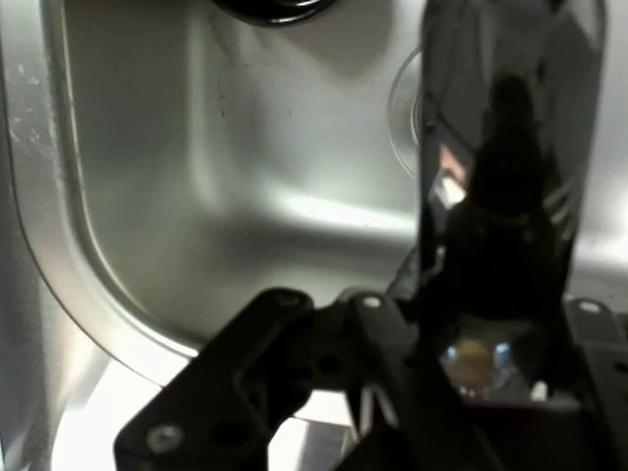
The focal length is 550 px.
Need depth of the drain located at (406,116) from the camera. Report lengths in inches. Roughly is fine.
Roughly 15 in from the viewpoint.
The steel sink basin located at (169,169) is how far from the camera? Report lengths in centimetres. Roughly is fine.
Maybe 34 cm.
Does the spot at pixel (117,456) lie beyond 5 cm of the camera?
Yes
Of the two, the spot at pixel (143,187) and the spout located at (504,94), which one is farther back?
The spot at pixel (143,187) lies farther out.
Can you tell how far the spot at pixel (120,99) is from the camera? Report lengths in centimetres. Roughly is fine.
About 29 cm.
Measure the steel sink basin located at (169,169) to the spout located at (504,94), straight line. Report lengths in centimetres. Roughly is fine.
Best guess: 27 cm.
